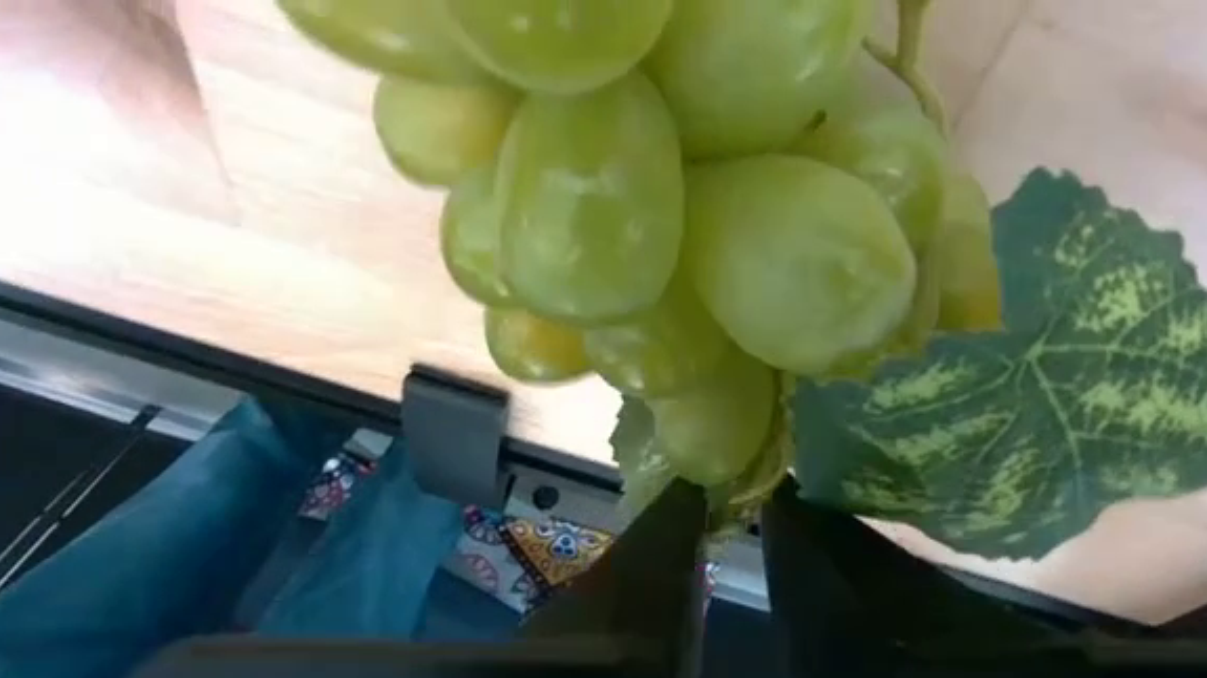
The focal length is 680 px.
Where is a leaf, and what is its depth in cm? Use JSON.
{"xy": [1084, 410], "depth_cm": 8.3}
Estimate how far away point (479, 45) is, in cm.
5.8
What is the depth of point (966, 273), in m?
0.08
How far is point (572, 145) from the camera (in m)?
0.06
